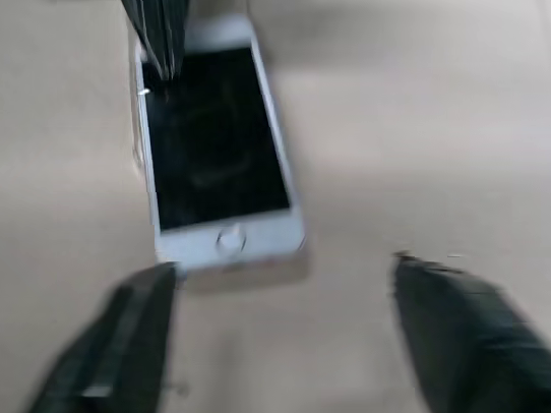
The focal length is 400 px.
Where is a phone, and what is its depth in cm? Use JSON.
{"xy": [215, 162], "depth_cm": 16.3}
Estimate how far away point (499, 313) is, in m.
0.068
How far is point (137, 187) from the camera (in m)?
0.166
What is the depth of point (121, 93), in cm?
17.7
